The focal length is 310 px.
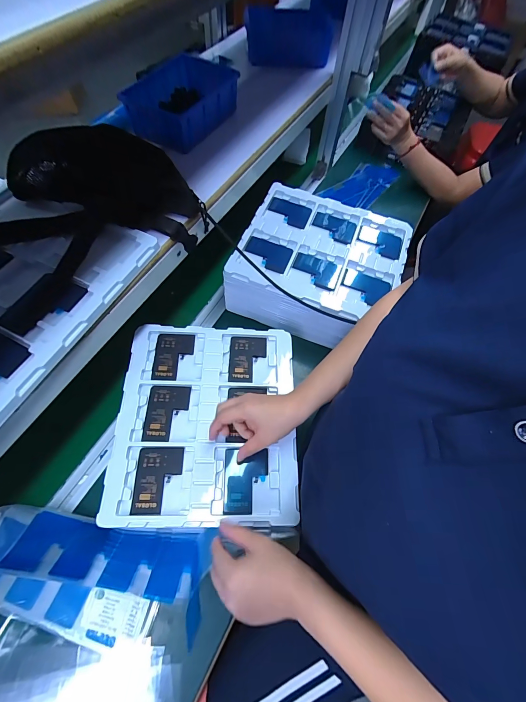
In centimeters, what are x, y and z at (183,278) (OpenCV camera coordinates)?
(-17.1, -15.5, 67.2)

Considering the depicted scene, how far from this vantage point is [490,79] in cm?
90.7

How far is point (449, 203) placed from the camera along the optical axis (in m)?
0.879

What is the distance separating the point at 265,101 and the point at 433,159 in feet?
1.535

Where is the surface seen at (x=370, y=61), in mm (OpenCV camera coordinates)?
(226, -611, 660)

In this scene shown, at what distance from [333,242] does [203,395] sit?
15.55 inches

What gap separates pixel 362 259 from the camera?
0.617 meters

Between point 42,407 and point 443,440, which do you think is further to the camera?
point 42,407

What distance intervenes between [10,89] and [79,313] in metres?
0.236

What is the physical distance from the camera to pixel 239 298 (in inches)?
24.80

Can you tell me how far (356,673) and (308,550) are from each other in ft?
0.358

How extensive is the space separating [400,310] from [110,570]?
487 mm

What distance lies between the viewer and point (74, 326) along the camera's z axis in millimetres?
381

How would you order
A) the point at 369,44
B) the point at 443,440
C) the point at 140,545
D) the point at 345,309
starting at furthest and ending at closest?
the point at 369,44, the point at 345,309, the point at 140,545, the point at 443,440

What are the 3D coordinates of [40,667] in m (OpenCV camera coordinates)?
(-0.295, 0.419, 0.414)

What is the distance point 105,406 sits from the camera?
61.7cm

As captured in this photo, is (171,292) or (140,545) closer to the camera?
(140,545)

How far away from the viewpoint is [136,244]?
1.470 feet

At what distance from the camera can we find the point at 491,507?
167 mm

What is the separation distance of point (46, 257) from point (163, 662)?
575 mm

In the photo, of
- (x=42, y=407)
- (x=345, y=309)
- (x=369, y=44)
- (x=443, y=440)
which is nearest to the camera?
(x=443, y=440)

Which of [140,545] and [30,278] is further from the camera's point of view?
[140,545]

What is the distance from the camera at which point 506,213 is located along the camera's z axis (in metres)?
0.204
